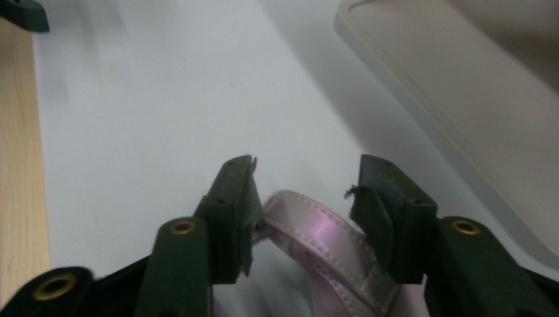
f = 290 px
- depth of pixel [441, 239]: 0.065 m
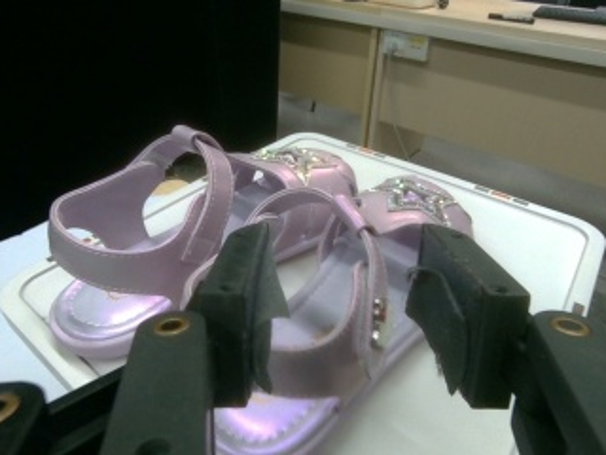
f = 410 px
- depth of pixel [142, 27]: 1.011 m
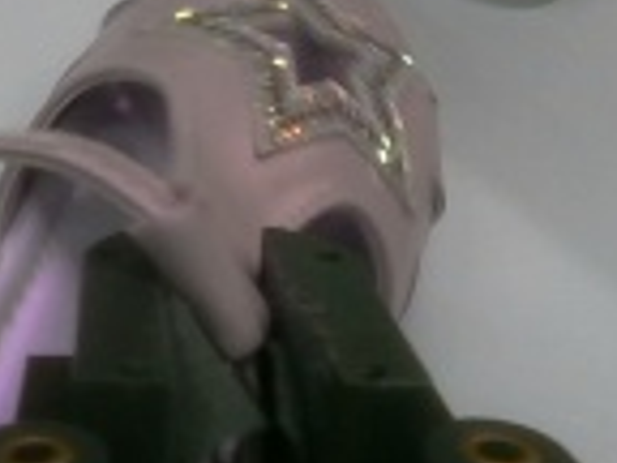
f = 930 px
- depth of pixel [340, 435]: 0.076 m
